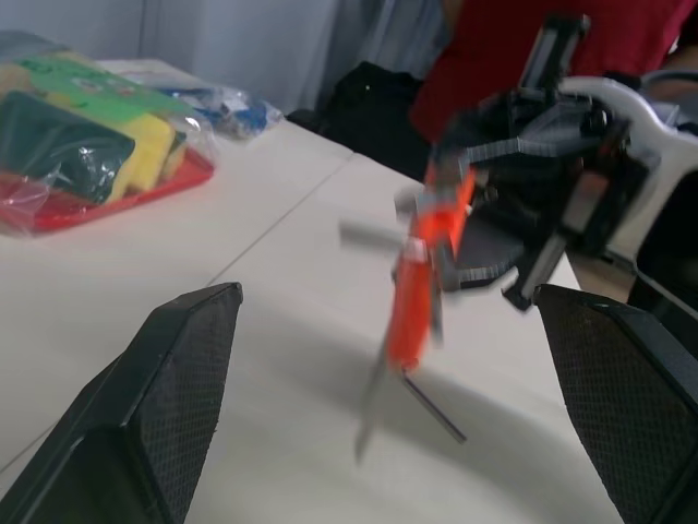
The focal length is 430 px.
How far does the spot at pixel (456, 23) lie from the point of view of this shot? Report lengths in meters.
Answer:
0.872 m
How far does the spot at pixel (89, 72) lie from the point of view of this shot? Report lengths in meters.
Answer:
0.393 m
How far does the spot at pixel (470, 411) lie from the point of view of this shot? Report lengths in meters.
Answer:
0.302 m
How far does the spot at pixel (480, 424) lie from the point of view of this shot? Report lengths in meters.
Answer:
0.295 m
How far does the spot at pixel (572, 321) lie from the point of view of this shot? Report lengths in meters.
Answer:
0.088 m
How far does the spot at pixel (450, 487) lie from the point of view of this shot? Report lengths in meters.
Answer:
0.246 m
